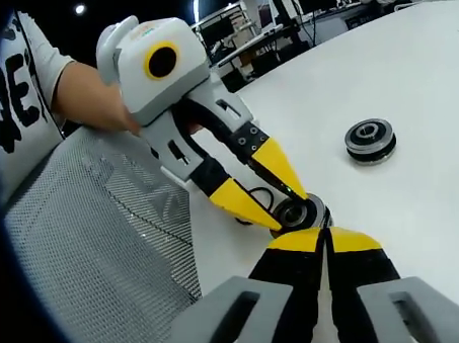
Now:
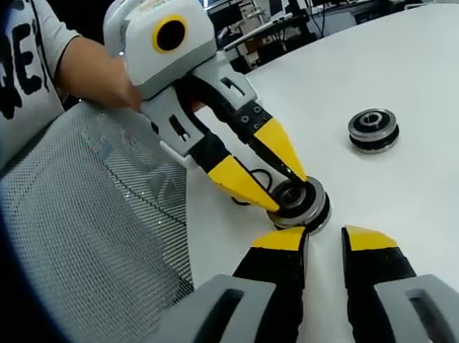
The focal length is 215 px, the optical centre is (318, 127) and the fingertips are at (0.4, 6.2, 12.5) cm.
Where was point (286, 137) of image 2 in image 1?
[284, 156]
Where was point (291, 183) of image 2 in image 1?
[292, 201]
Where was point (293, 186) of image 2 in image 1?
[294, 204]
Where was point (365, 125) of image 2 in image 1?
[361, 138]
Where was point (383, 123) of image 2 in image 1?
[380, 134]
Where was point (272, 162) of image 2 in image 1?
[271, 181]
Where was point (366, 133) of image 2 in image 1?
[363, 145]
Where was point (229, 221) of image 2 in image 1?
[234, 239]
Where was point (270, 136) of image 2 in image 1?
[267, 156]
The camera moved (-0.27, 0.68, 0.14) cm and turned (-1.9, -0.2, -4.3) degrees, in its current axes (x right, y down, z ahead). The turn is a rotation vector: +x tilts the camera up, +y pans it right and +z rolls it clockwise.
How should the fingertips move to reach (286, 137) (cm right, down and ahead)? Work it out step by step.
Same point in image 1: (284, 156)
Lens distortion: small
Without the rotation = (284, 156) rotated by (1.9, 0.2, 4.3) degrees = (283, 146)
Disparity in y = 146 - 137 = 9 px, too small to triangulate
Depth by eye ~ 14.7 cm
Right of the camera = (x - centre x) * depth / focal length = (286 - 318) * 14.7 / 215 = -2.2 cm
Down from the camera = (y - centre y) * depth / focal length = (137 - 127) * 14.7 / 215 = 0.7 cm
From the fingertips = (right, down, depth) - fingertips = (-2.2, 0.7, 14.7) - (0.4, 6.2, 12.5) = (-2.6, -5.5, 2.2) cm
Is that point where the fingertips would close? no
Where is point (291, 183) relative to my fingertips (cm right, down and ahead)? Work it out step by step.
Same point in image 1: (292, 201)
Lens distortion: small
Without the rotation = (292, 201) rotated by (1.9, 0.2, 4.3) degrees = (288, 191)
Disparity in y = 191 - 183 = 8 px, too small to triangulate
Depth by eye ~ 14.4 cm
Right of the camera ~ -1.9 cm
Down from the camera ~ 3.9 cm
From the fingertips = (right, down, depth) - fingertips = (-1.9, 3.9, 14.4) - (0.4, 6.2, 12.5) = (-2.3, -2.3, 1.9) cm
Is that point where the fingertips would close? no
